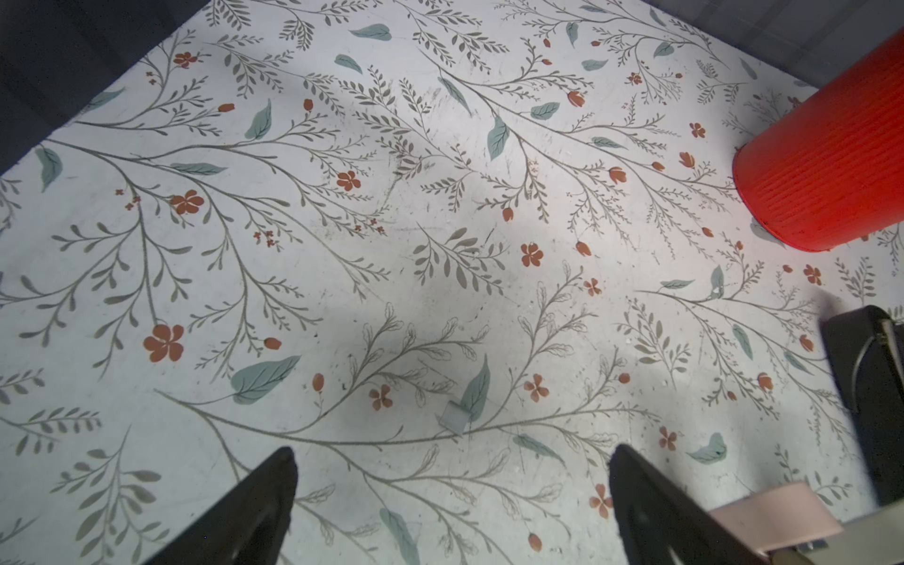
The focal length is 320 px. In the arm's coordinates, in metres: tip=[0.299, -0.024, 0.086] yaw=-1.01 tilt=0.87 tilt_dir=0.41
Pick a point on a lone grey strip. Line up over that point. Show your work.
Lone grey strip: at (453, 417)
Spot straight below the gripper: (425, 449)
Error right in the image ≈ 0.014 m
Error up in the image ≈ 0.013 m
Image right, in the arm's axes = (cos(yaw), sin(yaw)) = (cos(-1.01), sin(-1.01)) = (0.532, -0.847)
Image up, in the arm's axes = (-sin(yaw), cos(yaw)) = (0.847, 0.532)
Move = error right × image right + error up × image up = 0.014 × (0.532, -0.847) + 0.013 × (0.847, 0.532) = (0.018, -0.005) m
Goal = tip + move = (0.299, -0.024) + (0.018, -0.005) = (0.317, -0.029) m
Length of the move = √(0.018² + (-0.005)²) = 0.019 m
Lined up before moving (within 0.02 m)? 0.019 < 0.02, so yes
